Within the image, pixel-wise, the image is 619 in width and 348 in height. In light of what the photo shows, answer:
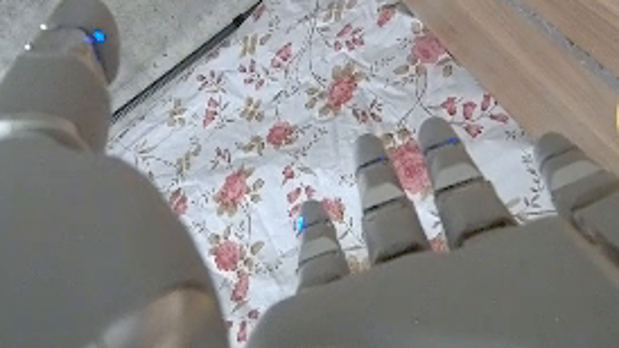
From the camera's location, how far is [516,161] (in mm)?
658

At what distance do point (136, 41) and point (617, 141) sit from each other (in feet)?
3.045

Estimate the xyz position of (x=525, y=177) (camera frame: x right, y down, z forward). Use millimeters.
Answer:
(271, 2, 647)

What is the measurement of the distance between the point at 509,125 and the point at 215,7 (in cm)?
68.6

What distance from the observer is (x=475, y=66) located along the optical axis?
2.214 ft

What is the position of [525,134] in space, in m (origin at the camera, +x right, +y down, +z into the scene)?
(0.280, -0.049, 0.664)

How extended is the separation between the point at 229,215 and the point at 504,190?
436 millimetres

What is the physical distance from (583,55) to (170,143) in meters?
0.772

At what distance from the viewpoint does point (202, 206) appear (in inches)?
34.79

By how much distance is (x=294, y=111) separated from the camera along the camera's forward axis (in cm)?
87.4

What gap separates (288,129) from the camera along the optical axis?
2.832 ft

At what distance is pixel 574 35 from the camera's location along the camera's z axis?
38.0 cm

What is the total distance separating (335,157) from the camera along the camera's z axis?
79.1 centimetres

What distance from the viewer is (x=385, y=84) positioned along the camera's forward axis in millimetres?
808

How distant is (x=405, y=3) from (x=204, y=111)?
0.424 metres

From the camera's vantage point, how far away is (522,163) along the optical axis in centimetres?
65.3

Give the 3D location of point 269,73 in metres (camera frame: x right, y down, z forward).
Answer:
(-0.076, -0.176, 0.935)
